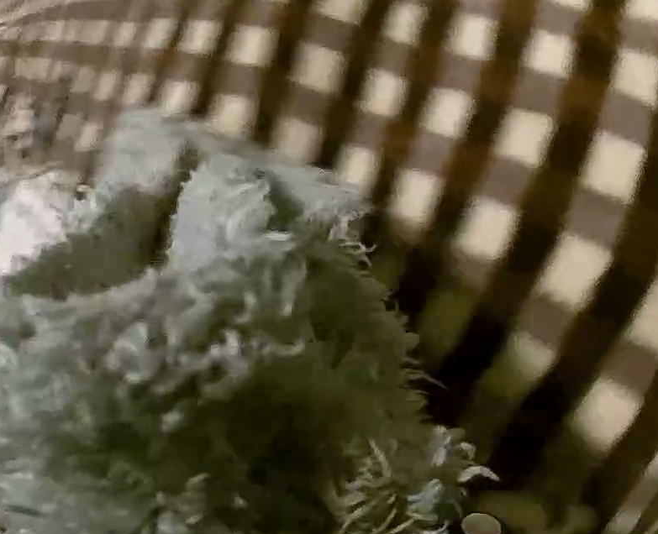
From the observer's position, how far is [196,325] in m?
0.07

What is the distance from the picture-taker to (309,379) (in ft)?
0.25

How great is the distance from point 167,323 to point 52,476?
0.03 metres

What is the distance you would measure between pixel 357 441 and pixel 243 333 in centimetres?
2.5

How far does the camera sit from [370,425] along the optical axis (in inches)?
3.16

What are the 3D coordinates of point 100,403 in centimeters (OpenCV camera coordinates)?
(-2.9, 1.8, 6.1)

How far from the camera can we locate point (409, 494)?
0.254ft

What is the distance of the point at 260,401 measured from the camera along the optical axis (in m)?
0.07

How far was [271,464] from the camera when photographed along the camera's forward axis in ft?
0.23

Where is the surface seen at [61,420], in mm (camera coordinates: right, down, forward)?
(-34, 21, 60)

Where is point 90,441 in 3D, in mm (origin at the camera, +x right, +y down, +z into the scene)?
(-30, 23, 60)

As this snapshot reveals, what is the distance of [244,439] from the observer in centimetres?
6.8

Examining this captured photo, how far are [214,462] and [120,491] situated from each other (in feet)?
0.04

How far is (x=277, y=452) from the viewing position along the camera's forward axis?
71mm

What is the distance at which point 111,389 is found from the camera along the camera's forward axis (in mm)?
62
